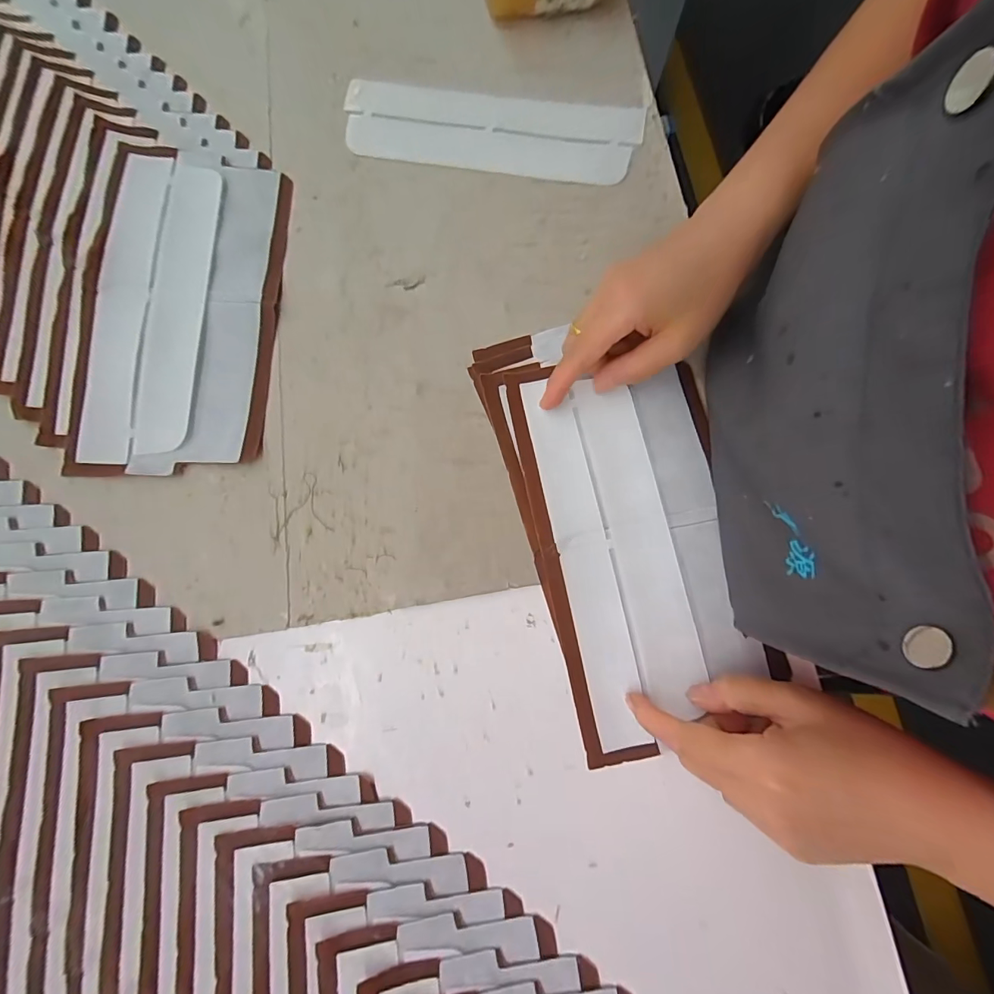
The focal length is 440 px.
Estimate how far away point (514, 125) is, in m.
0.335
